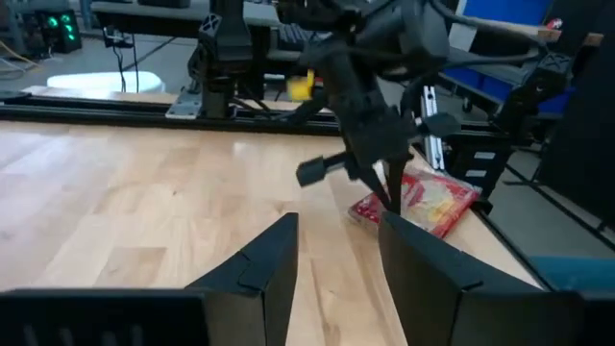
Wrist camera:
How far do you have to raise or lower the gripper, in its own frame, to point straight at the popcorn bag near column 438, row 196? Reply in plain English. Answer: For the arm to point straight at the popcorn bag near column 438, row 196, its up/down shift in gripper coordinates is 10.7 centimeters down.
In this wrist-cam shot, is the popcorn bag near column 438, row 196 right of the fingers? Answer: Yes
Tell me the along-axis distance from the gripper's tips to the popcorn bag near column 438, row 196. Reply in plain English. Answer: In the pointing direction, the distance still to close between the jaws and the popcorn bag near column 438, row 196 is 27.5 centimeters.
